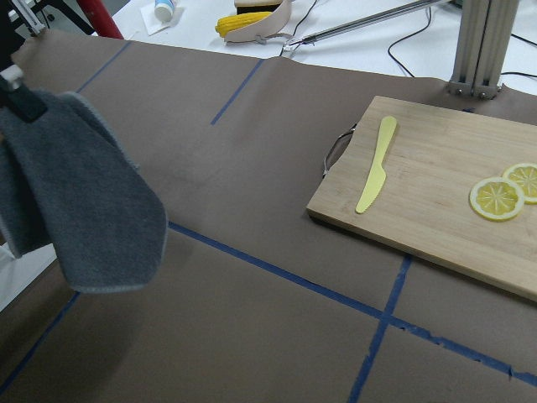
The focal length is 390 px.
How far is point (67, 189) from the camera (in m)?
0.37
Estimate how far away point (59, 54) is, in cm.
103.5
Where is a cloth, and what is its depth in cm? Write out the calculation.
Location: (105, 222)
Edges: (40, 116), (140, 287)
Size in the image = √((140 - 40)² + (287 - 116)²) = 198 px
Physical size ≈ 18.7 cm
Distance from the camera = focal length × physical size / size in the image = 390 × 18.7 / 198 = 36.8 cm
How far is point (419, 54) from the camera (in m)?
0.84
